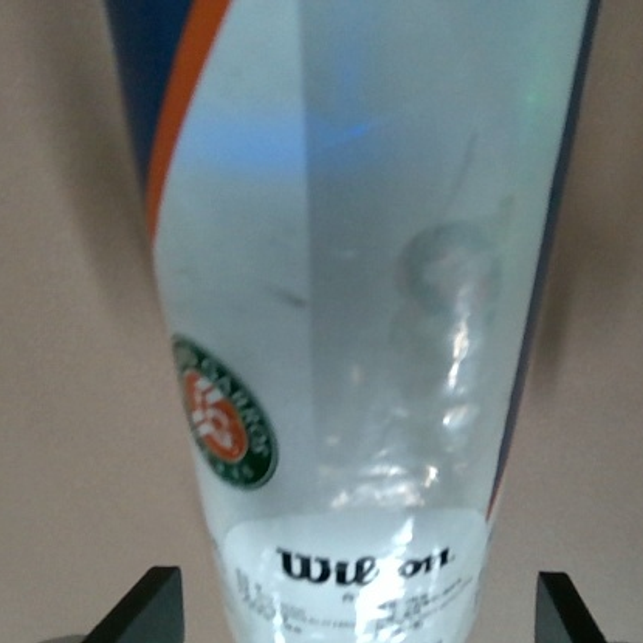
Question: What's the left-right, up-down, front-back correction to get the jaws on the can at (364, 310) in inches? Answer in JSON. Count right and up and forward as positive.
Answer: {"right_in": 0.2, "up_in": 3.1, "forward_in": -2.9}

